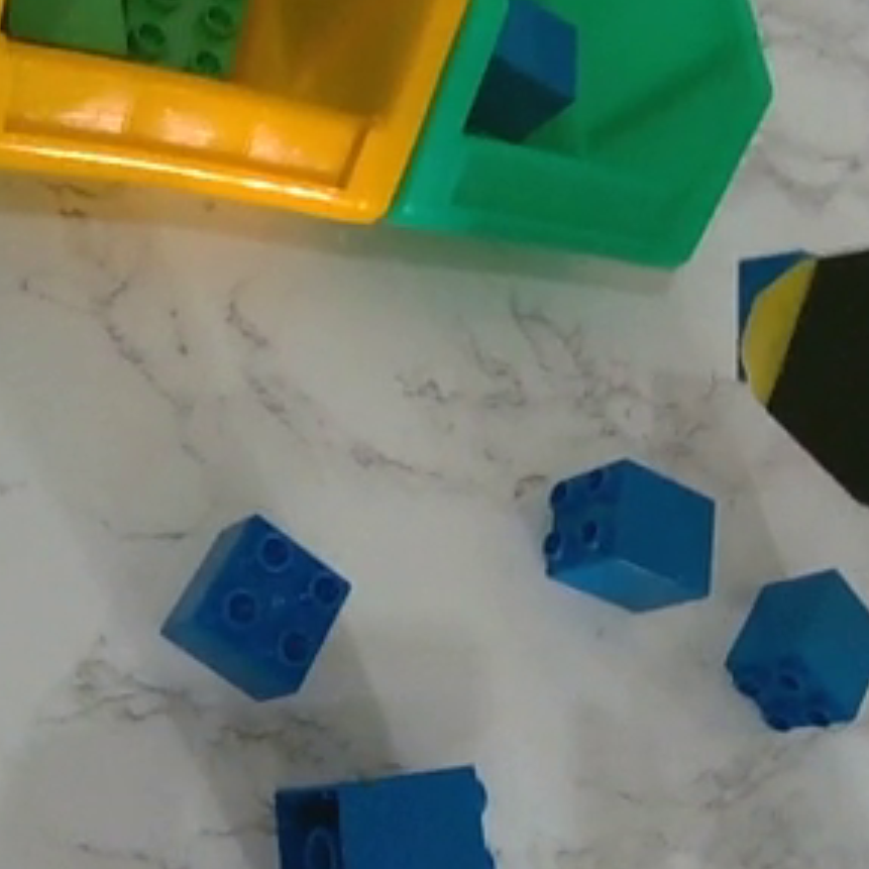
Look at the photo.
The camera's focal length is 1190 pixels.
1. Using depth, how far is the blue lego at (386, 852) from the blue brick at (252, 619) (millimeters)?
I'd say 60 mm.
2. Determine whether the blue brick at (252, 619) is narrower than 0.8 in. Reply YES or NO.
NO
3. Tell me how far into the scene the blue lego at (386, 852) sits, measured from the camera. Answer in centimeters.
The depth is 26.4 cm.
